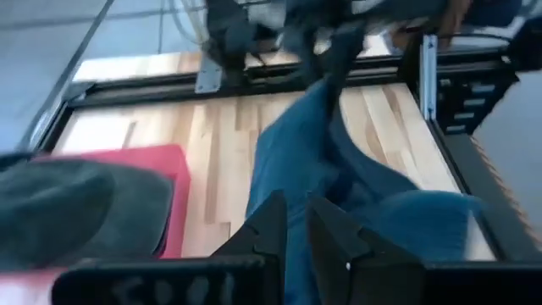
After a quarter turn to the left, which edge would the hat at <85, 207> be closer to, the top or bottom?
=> bottom
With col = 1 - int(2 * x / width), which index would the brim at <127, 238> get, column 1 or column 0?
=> column 1
